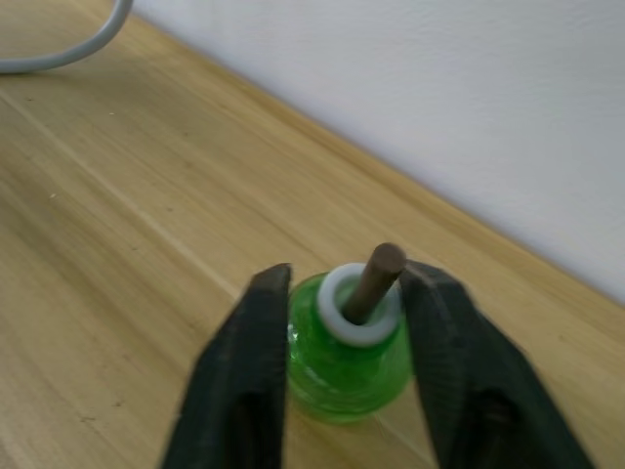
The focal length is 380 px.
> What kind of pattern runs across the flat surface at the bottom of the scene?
Light wood grain
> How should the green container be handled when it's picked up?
Gently, keeping it upright
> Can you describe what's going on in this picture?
Two dark gripper fingers are positioned on either side of a green container with a pale ring at its top and a brown stick poking out. It sits on a light wooden surface beside a plain white wall. A pale cable curves into view at the upper left.
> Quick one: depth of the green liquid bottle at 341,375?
9.9 cm
